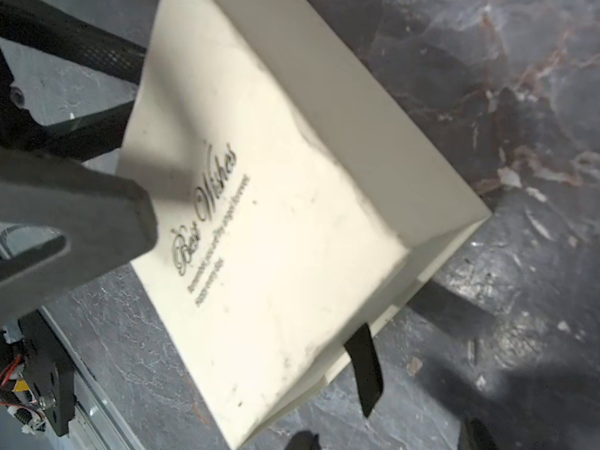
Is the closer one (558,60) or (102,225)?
(558,60)

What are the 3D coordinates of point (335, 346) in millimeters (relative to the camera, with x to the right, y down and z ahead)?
(8, 24, 89)

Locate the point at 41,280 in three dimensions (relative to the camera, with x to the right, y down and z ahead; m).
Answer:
(-0.056, 0.012, 0.106)

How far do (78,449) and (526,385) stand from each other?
1.174 feet

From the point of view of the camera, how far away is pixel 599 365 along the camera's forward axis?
0.074 m

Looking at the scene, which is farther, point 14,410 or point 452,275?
point 14,410

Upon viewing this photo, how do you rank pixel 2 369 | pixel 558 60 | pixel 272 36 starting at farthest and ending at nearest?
1. pixel 2 369
2. pixel 272 36
3. pixel 558 60

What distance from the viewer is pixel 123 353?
258mm

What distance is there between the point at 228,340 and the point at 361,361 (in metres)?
0.032

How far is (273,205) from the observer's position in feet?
0.283

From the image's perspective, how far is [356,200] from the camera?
7.1 cm

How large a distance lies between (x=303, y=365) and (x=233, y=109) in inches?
2.02

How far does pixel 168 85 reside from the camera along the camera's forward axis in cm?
10.6

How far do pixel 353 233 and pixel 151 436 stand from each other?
0.225 m

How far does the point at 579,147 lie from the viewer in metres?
0.071

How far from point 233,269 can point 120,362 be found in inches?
7.70

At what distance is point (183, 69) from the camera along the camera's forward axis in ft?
0.331

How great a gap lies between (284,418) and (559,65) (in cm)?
13.8

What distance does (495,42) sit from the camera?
0.080 m

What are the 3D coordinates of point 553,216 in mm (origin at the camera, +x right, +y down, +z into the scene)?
(52, -2, 77)

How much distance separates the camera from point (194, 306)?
0.113 meters

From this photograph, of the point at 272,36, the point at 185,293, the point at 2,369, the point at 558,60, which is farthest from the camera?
the point at 2,369

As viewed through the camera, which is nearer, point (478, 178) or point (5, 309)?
point (478, 178)
